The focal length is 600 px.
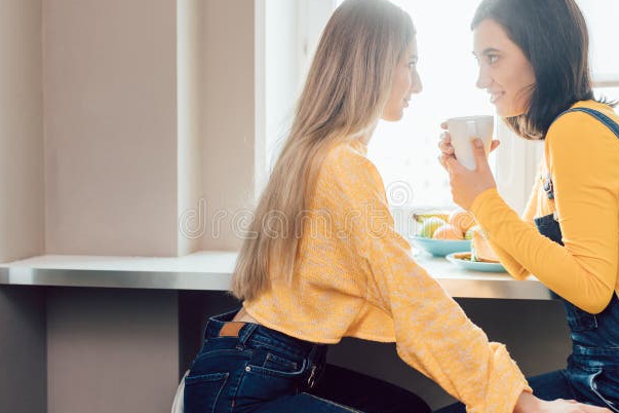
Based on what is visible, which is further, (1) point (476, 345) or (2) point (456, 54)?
(2) point (456, 54)

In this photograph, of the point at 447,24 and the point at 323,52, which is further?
the point at 447,24

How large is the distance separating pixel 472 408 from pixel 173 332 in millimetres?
805

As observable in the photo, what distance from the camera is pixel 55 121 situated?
148 cm

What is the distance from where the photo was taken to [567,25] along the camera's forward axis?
949 mm

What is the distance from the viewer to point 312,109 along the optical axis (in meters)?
1.05

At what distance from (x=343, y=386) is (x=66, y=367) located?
0.73 m

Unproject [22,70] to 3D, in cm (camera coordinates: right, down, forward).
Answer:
(-66, -31, 141)

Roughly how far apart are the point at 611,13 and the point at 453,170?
33.8 inches

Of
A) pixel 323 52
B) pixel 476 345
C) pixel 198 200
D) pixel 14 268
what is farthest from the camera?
pixel 198 200

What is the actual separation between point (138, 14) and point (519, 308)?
115 cm

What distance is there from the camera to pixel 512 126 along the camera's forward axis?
1147 millimetres

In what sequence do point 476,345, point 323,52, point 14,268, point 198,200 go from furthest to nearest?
1. point 198,200
2. point 14,268
3. point 323,52
4. point 476,345

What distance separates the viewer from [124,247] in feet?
4.82

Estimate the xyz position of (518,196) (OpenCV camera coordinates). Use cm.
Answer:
(56, -3, 158)

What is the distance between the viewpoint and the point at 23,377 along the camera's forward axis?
1426mm

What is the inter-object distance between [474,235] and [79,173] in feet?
3.10

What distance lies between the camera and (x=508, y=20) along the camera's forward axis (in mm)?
991

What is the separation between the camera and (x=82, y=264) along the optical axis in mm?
1336

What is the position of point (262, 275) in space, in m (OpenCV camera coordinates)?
(-0.08, 0.12, 1.02)

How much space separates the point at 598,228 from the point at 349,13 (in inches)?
21.8

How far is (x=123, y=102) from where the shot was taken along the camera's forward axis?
4.74ft

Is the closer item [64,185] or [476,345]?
[476,345]
